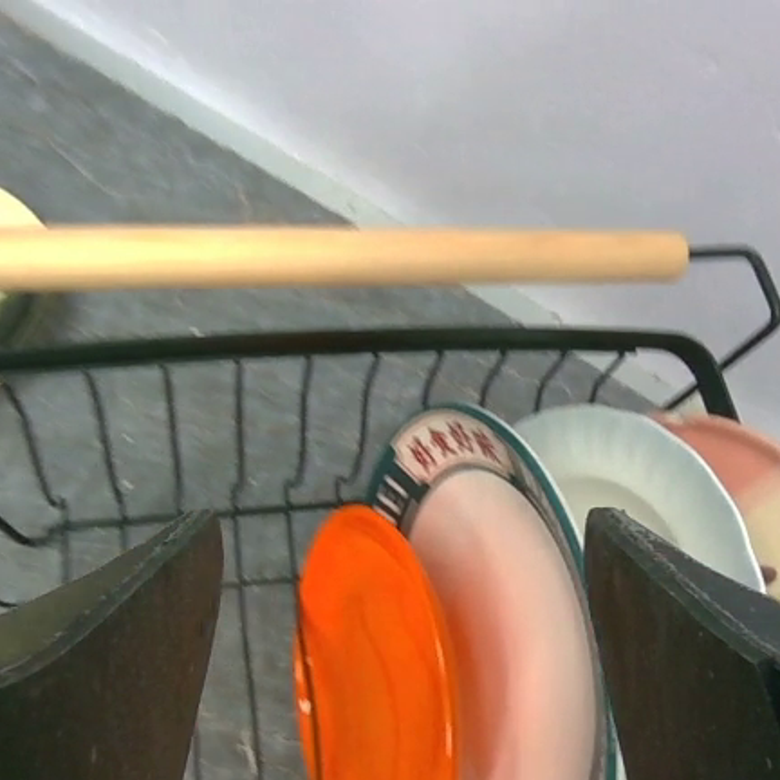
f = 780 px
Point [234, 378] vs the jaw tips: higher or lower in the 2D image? higher
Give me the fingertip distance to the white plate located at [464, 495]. 16.3 centimeters
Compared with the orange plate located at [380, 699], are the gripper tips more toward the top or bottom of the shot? top
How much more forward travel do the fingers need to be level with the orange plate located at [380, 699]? 3.3 centimeters
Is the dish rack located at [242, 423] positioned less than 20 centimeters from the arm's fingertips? nope
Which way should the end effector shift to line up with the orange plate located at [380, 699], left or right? left
